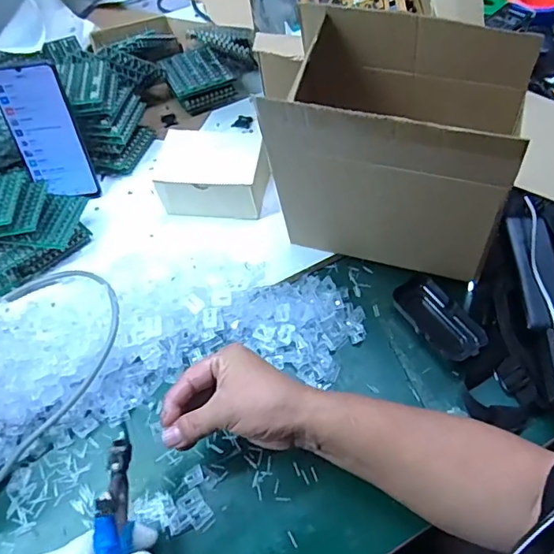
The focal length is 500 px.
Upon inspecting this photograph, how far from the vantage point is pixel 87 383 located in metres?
0.528

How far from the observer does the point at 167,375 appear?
54.4 centimetres

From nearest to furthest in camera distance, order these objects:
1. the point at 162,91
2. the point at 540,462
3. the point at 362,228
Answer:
the point at 540,462, the point at 362,228, the point at 162,91

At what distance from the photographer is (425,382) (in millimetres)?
515

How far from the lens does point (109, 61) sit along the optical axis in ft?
2.248

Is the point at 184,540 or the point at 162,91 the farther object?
the point at 162,91

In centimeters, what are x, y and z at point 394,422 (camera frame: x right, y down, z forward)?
(10.1, 12.5, 42.1)

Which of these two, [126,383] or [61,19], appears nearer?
[126,383]

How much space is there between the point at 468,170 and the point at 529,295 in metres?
0.209

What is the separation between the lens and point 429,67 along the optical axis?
477mm

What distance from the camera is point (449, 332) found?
0.539 meters

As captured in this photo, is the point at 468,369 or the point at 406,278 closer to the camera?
the point at 468,369

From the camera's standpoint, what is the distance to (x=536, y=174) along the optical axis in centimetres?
41.9

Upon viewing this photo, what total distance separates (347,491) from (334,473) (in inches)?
0.80

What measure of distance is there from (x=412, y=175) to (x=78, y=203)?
40.3 cm

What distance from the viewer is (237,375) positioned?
0.437m

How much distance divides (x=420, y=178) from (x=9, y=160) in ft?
1.667

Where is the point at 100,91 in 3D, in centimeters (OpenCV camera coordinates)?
(-21.0, -22.4, 63.6)

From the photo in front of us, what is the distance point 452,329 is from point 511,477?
0.181 meters

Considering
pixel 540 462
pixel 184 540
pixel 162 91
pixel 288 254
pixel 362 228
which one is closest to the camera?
pixel 540 462

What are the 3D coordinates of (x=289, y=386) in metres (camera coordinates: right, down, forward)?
(0.012, 0.095, 0.433)

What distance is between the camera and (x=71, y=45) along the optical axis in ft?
2.513

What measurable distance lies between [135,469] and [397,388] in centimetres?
27.5
